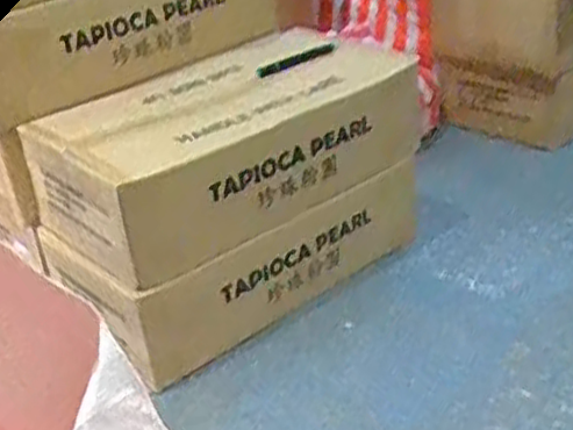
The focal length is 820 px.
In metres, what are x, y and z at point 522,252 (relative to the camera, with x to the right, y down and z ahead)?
(0.404, 0.065, 1.405)

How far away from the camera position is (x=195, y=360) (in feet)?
4.01

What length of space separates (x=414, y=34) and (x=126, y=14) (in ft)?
3.51

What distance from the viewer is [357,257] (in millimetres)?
1453

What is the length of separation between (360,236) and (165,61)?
491 mm

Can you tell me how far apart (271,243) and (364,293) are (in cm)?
22.8

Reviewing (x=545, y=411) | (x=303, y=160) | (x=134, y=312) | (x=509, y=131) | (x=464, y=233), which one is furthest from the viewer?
(x=509, y=131)

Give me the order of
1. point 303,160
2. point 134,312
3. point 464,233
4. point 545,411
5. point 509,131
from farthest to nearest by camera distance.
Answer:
1. point 509,131
2. point 464,233
3. point 303,160
4. point 134,312
5. point 545,411

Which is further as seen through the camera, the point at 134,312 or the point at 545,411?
the point at 134,312

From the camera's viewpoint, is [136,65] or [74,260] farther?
[136,65]

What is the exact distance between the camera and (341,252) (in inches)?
56.34

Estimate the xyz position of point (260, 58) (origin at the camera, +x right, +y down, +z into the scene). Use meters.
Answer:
(-0.048, -0.294, 1.546)

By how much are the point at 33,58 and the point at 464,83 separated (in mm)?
1238

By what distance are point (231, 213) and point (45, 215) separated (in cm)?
33.2

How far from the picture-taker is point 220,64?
1573 mm

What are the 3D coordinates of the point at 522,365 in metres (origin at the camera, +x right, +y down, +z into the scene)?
(0.355, 0.227, 1.234)

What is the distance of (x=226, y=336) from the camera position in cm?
125.8

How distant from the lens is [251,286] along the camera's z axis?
130.9 cm

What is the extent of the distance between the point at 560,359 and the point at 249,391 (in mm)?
468

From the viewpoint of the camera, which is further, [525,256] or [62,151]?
[525,256]

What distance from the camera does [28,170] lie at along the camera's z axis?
1.38 meters

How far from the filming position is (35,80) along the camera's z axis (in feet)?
4.63

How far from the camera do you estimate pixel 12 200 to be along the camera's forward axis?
1.41 meters
